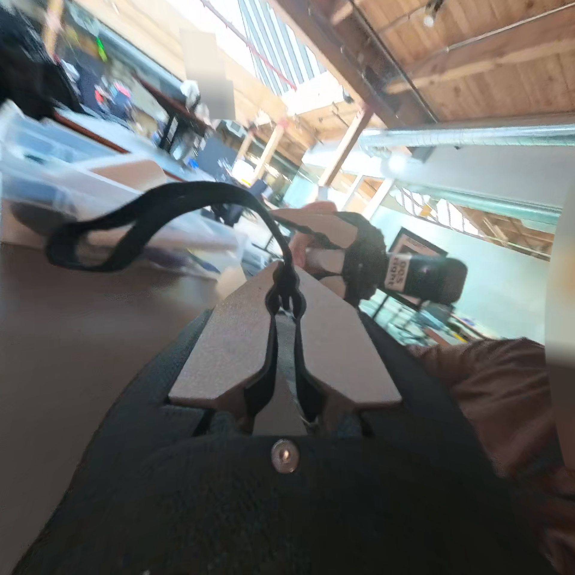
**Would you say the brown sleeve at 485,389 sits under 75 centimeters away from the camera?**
Yes

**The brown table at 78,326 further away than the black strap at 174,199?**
Yes

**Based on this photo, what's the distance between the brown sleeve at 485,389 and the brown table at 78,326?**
51 centimeters

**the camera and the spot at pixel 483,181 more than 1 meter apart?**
Yes

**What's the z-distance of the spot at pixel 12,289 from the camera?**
21 centimeters

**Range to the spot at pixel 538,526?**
24 centimeters

